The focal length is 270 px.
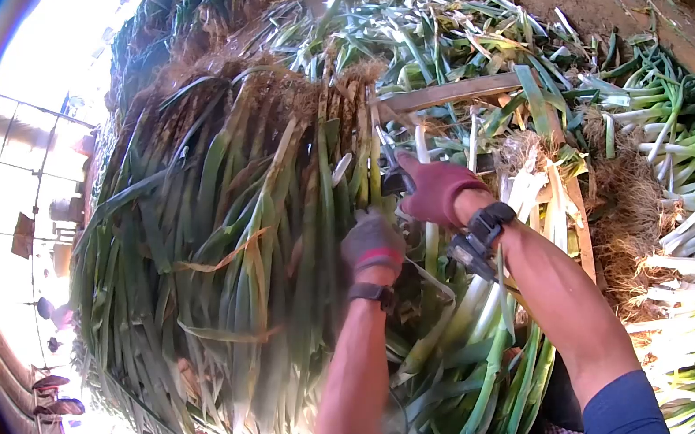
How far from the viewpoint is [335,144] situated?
0.51m

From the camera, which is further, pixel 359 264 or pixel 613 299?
pixel 613 299

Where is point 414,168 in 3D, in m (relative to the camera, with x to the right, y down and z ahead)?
(0.089, -0.066, 0.355)

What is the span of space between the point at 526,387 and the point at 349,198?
16.37 inches

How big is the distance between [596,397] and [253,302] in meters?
0.43

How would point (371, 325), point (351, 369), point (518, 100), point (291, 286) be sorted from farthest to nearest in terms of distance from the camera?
point (518, 100)
point (291, 286)
point (371, 325)
point (351, 369)

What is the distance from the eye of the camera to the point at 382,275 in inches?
13.87

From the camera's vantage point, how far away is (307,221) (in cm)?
46.3

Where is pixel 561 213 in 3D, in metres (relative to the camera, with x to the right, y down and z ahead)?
(0.348, -0.012, 0.341)

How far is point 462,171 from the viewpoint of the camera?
1.057 feet

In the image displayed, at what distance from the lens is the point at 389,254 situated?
37.4 centimetres

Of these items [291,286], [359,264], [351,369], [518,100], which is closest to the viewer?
[351,369]

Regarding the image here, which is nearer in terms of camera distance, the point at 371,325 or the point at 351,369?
the point at 351,369

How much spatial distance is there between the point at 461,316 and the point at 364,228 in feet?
0.66

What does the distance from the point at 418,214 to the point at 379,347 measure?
0.17 metres

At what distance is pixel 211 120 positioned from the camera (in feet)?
1.74

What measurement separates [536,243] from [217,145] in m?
0.50

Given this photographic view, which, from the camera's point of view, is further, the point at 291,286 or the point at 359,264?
the point at 291,286

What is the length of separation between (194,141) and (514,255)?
578 millimetres

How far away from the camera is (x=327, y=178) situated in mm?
462

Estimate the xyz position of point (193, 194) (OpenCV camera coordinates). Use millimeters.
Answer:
(-280, -44, 431)

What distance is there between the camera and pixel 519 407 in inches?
9.16

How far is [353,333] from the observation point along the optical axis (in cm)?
30.2
